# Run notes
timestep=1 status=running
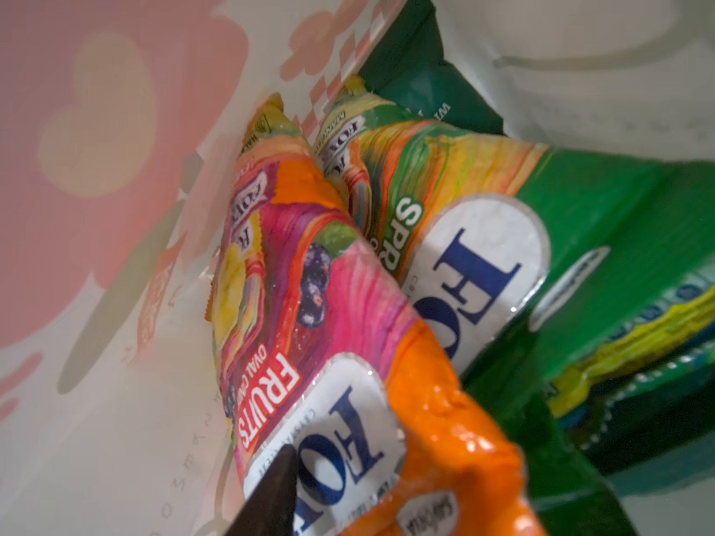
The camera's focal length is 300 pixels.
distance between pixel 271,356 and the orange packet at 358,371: 3cm
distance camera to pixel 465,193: 10cm
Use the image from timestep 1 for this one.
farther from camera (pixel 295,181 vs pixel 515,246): Pixel 295,181
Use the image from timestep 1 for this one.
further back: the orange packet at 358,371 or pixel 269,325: Pixel 269,325
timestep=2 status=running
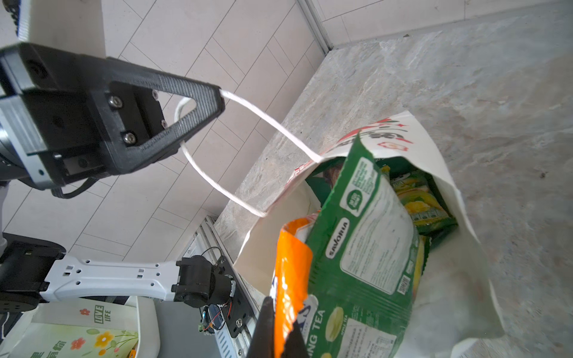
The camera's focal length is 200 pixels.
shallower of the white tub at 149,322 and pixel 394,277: Pixel 394,277
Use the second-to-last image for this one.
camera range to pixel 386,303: 8cm
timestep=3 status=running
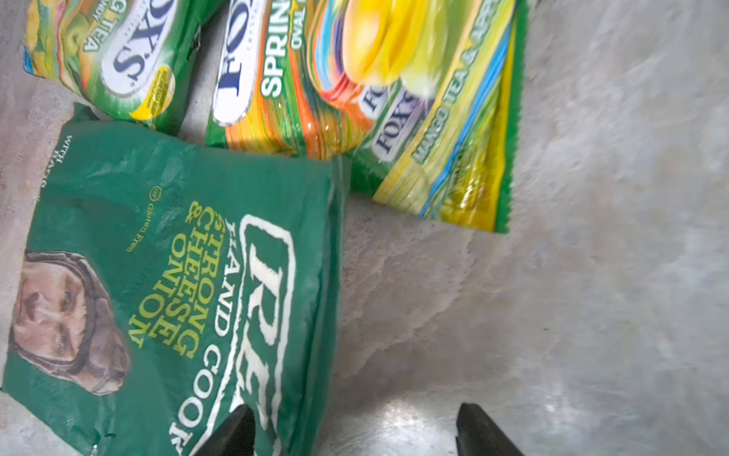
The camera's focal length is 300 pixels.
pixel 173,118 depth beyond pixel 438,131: 6cm
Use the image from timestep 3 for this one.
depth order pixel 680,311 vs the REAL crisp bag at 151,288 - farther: The REAL crisp bag at 151,288
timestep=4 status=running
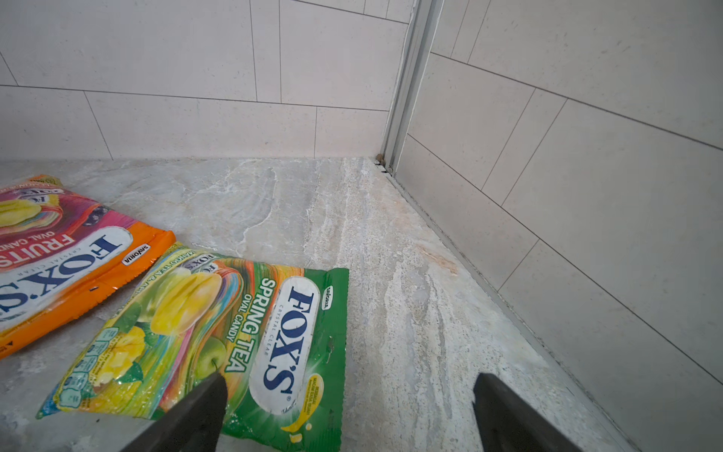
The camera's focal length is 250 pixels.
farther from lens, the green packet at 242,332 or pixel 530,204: Pixel 530,204
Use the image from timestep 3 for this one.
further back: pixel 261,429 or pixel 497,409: Pixel 497,409
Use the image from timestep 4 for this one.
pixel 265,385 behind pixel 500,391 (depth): 9cm
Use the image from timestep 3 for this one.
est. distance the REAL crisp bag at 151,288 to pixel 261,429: 9cm
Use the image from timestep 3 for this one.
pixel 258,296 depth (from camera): 11cm
